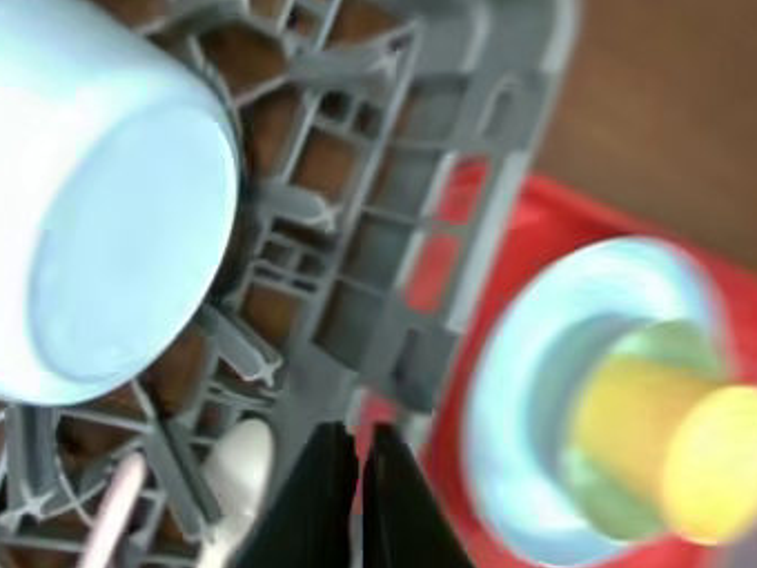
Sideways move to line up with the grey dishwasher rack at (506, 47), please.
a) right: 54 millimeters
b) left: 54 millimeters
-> a)
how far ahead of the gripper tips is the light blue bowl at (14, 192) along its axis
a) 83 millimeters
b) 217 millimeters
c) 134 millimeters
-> a)
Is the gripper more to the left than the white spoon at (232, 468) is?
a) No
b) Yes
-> a)
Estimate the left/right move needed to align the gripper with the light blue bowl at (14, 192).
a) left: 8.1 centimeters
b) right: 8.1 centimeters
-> a)
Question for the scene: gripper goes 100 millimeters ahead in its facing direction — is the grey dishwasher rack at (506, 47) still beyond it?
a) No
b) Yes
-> b)
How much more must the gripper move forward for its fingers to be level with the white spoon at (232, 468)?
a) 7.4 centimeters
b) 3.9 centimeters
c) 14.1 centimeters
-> c)
